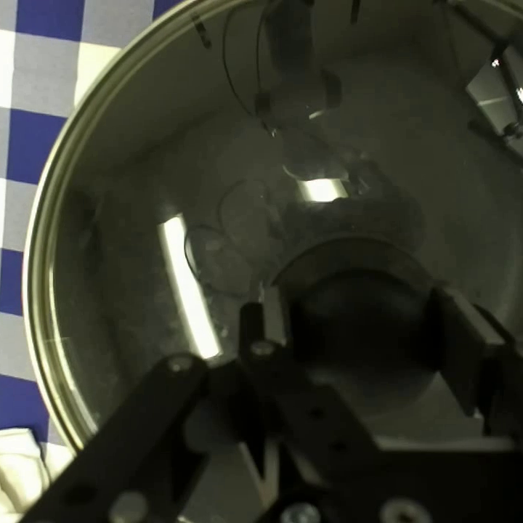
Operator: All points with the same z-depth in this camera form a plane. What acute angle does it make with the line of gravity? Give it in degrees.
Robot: 76°
